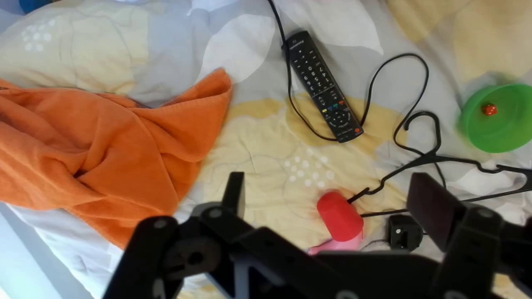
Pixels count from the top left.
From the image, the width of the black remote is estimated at 0.05 m.
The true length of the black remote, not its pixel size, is 0.21 m.
